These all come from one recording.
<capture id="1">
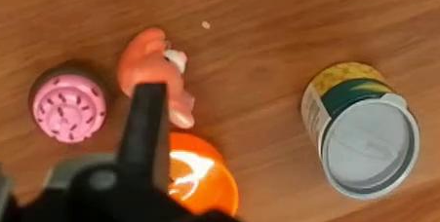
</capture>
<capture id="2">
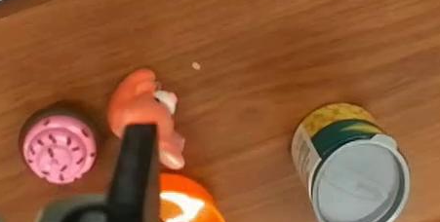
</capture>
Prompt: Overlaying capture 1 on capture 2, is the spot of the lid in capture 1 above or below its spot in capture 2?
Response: above

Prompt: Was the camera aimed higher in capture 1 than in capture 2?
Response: no

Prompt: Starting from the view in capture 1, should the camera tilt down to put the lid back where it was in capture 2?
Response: no

